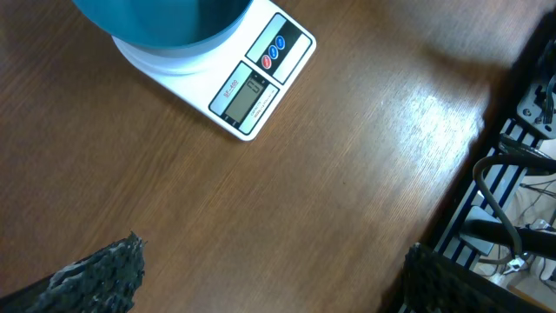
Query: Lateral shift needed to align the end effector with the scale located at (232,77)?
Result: 5.2 cm left
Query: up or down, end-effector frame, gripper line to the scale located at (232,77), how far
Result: 1.2 cm up
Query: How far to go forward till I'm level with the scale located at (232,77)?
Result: About 25.4 cm
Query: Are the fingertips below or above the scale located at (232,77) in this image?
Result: Below
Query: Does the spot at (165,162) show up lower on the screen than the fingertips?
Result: No
